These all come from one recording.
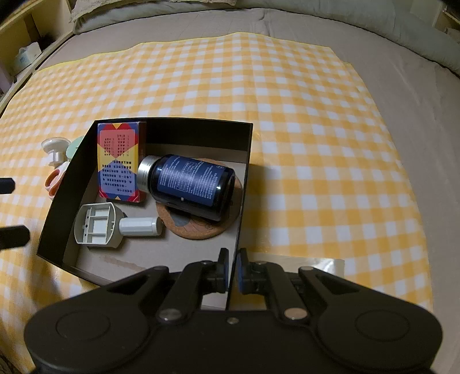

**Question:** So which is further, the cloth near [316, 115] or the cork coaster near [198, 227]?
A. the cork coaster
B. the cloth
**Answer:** B.

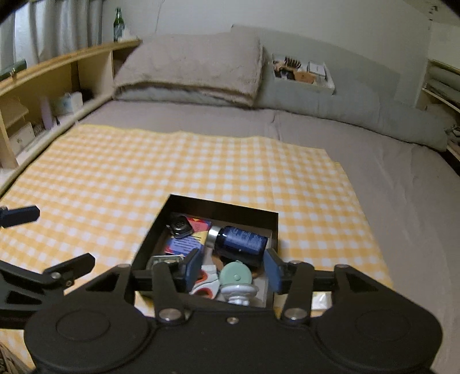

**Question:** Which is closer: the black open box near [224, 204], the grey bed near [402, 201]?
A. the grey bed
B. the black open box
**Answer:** B.

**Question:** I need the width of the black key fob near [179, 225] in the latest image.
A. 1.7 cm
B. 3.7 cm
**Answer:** B.

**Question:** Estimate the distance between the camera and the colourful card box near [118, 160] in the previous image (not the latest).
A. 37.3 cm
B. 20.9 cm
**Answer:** B.

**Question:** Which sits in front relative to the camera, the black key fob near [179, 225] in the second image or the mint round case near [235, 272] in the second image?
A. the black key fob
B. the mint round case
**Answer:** B.

